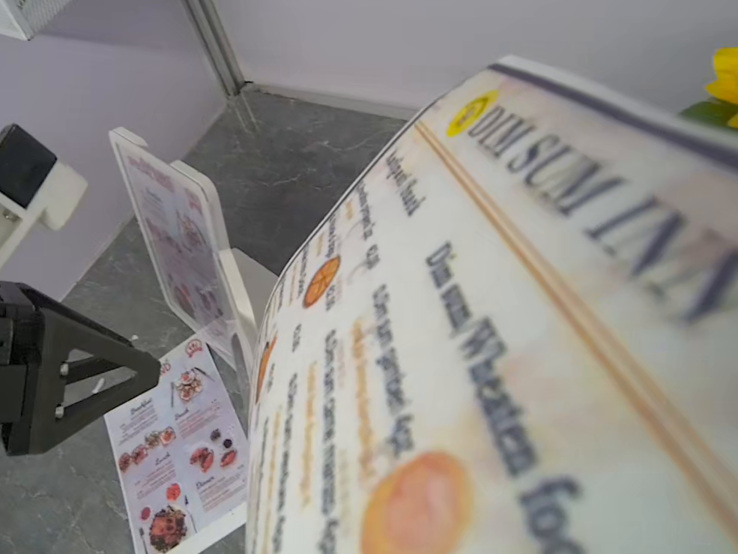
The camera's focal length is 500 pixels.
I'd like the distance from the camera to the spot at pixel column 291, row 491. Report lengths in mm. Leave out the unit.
80

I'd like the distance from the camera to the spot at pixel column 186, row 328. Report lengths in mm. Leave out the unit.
560

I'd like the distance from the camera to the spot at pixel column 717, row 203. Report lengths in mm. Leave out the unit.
66

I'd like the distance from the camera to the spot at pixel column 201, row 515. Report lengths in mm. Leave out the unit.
433

